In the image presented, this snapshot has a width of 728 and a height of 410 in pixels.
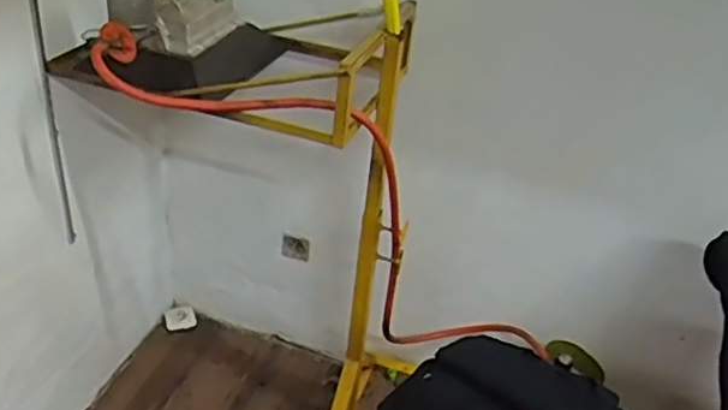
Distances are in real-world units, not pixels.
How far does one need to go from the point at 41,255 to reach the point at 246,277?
61.3 cm

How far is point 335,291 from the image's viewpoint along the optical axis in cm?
194.0

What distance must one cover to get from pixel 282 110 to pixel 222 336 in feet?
3.552

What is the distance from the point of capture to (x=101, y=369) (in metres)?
1.902

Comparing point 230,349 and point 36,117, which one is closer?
point 36,117

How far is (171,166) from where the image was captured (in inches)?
74.09

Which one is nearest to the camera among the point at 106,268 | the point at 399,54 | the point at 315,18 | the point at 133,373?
the point at 399,54

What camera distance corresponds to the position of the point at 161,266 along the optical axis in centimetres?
201.0

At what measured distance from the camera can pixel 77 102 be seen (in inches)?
57.66

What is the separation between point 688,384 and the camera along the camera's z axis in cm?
174.2

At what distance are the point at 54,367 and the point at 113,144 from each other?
56.9cm

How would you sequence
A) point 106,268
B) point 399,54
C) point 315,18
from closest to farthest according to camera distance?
1. point 399,54
2. point 315,18
3. point 106,268

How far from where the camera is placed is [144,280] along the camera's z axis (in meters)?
1.942

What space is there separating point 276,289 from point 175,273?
11.73 inches

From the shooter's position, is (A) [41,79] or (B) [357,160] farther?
(B) [357,160]

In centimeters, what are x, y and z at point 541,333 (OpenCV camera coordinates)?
(45.8, 33.2, 191.4)

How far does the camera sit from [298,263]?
194.9 centimetres

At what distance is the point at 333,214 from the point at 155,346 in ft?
2.185

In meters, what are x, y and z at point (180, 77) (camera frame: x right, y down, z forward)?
(-0.334, -0.232, 1.349)

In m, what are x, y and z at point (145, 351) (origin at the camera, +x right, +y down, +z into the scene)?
(-0.591, 0.397, 2.005)

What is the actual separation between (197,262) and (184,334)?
0.723ft

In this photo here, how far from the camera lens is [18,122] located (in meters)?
1.371
